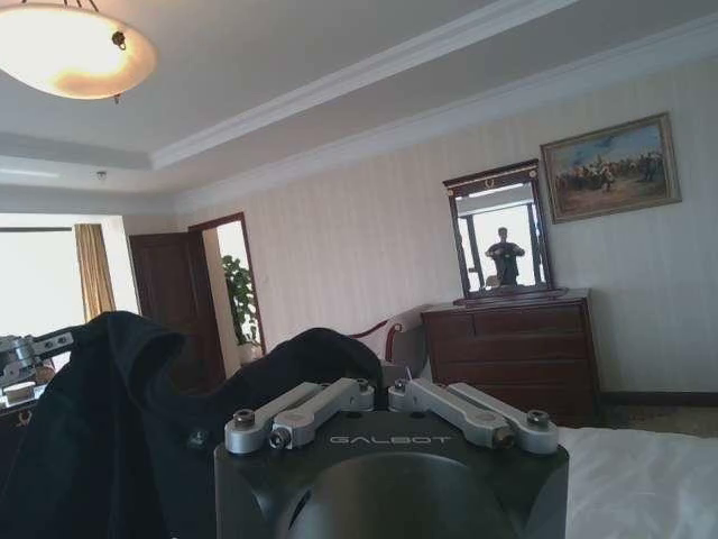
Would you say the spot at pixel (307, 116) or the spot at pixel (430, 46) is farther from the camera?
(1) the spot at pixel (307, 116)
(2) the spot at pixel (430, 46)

(1) the spot at pixel (307, 116)

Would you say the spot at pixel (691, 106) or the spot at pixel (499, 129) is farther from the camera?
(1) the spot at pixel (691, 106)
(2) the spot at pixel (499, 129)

(2) the spot at pixel (499, 129)

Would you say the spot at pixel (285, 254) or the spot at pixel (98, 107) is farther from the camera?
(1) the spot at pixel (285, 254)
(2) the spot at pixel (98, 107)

(1) the spot at pixel (285, 254)

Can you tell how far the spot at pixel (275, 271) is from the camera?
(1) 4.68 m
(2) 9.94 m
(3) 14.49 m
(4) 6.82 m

(1) 4.68 m

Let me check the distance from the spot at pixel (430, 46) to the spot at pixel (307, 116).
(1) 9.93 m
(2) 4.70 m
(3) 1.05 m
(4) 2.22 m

(3) 1.05 m

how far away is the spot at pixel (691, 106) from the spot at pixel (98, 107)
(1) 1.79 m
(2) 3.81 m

(2) 3.81 m

